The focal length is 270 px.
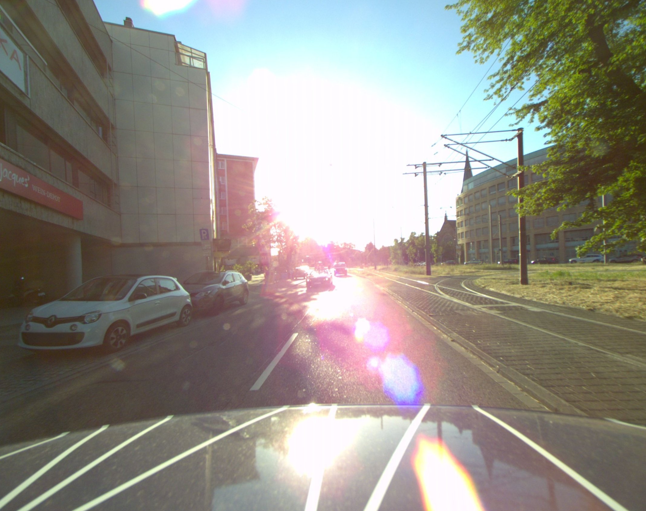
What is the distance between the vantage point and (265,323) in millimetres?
8421

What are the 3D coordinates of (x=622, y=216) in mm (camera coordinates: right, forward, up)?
(7951, 6962, 1029)

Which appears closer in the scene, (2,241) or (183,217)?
(2,241)

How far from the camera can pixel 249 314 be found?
1033cm

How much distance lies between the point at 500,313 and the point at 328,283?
13.2m

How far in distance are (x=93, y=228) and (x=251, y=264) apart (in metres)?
21.3

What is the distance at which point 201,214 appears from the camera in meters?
20.7

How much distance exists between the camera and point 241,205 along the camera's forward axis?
173ft

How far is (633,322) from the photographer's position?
5628mm

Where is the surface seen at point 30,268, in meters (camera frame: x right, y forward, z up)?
(-18.12, 17.88, -0.85)

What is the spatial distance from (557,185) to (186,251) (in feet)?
68.6

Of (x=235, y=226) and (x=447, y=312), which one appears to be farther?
(x=235, y=226)

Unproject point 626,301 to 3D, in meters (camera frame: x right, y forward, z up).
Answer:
(8.32, 7.07, -1.25)

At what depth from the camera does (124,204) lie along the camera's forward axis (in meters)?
19.6

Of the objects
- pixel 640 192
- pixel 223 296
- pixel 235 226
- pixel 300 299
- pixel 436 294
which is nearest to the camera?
pixel 640 192

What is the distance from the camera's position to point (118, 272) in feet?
62.5

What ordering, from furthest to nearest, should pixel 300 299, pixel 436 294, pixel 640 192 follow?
pixel 300 299, pixel 436 294, pixel 640 192

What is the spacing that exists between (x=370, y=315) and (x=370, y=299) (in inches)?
149

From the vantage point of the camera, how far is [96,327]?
5.41 metres

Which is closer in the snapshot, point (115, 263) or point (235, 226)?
point (115, 263)

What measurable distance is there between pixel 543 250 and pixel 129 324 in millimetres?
77139

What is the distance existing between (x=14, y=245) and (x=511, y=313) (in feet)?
86.2

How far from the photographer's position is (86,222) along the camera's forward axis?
14524 mm
